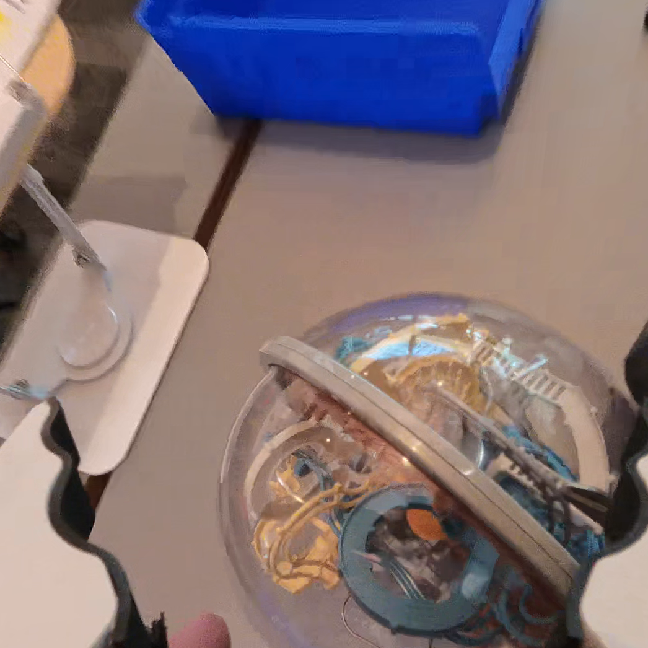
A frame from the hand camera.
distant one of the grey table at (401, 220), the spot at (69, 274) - the spot at (69, 274)
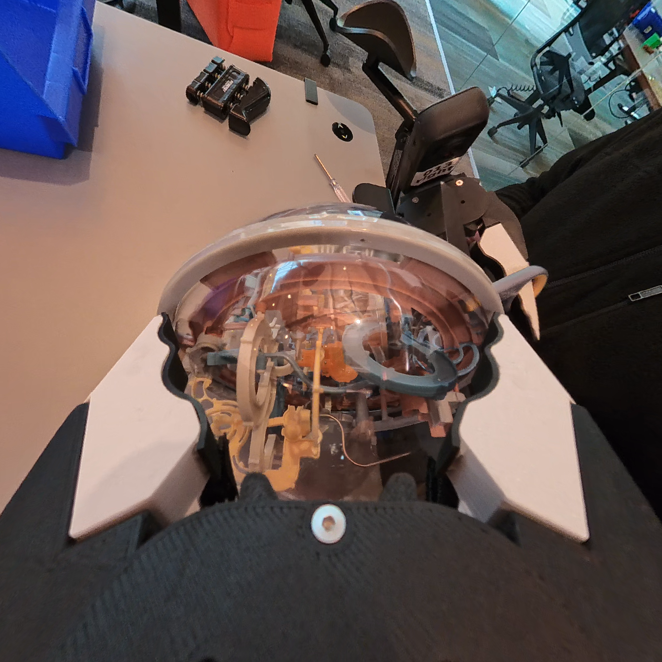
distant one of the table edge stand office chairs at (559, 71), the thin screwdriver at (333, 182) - the table edge stand office chairs
